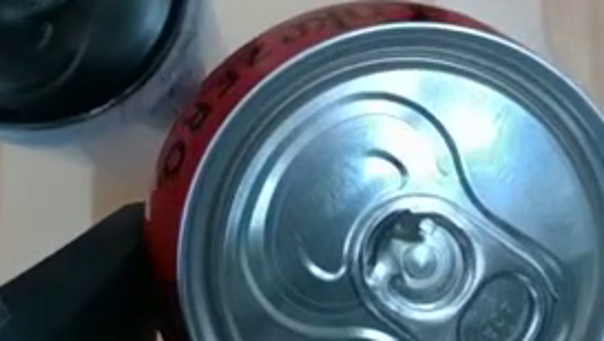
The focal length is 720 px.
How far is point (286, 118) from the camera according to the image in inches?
3.27

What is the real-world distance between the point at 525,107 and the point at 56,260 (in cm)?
5.8

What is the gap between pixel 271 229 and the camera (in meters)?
0.08

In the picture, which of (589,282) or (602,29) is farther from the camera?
(602,29)

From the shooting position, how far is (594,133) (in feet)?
0.28

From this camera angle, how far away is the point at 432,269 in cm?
8.4

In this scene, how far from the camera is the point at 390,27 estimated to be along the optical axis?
84 millimetres

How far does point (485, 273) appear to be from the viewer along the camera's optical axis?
0.275ft

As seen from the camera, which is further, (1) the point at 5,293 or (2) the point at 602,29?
(2) the point at 602,29

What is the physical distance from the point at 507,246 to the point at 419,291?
0.01 meters

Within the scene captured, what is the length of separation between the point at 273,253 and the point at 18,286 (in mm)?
28

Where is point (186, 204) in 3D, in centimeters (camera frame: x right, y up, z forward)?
(-1.3, -0.4, 8.2)

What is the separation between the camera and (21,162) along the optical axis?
272mm

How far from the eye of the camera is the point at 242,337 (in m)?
0.08

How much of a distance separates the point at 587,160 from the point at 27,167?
23.2 centimetres

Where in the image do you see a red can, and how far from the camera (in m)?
(399,244), 0.084 m

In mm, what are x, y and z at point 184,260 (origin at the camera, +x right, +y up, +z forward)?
(-13, -10, 82)
